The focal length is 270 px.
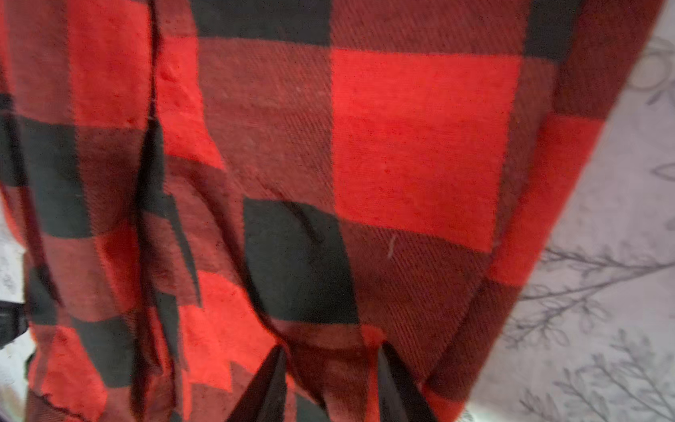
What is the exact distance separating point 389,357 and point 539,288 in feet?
0.159

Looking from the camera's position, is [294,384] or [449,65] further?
[294,384]

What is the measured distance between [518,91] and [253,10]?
0.073 m

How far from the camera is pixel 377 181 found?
0.263 feet

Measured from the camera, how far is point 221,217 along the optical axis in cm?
10.3

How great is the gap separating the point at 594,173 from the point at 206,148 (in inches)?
4.66

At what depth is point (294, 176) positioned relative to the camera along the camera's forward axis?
8.7cm

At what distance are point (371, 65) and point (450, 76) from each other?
2.0cm

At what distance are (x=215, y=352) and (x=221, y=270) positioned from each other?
44mm

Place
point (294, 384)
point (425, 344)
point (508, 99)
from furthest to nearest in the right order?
point (294, 384) > point (425, 344) > point (508, 99)

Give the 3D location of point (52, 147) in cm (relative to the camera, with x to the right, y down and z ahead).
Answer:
(-10.3, -2.2, 9.5)

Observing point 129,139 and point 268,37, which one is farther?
point 129,139

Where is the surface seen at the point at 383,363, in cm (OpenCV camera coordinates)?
(1.4, 4.4, 8.4)

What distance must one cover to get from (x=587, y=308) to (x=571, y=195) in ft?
0.100

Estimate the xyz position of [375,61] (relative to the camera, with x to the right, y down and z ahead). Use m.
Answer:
(0.010, -0.037, 0.070)

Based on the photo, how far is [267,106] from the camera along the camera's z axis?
0.269 feet

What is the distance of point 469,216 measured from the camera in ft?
0.251

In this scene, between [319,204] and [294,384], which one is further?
[294,384]

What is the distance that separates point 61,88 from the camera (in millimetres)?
88

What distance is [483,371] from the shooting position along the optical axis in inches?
3.55

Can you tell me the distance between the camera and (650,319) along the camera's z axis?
2.82 inches

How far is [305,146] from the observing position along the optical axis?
0.269ft

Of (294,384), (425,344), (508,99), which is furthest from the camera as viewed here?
(294,384)
